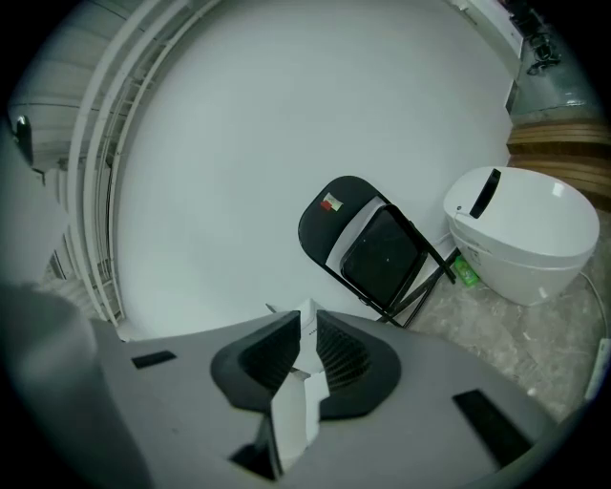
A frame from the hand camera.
Please report the distance between the lens and the chair @ (377, 253). Answer in inches. A rough figure will do. Leave out the unit. 25
Which would the camera see as farther away: the spot at pixel (263, 257) or the spot at pixel (343, 157)? spot at pixel (263, 257)
Is the spot at pixel (381, 132) more remote from the camera than the spot at pixel (171, 239)? Nope.
How far from the camera would you say the spot at pixel (264, 121) is in inches? A rough figure will do. Leave out the unit. 23
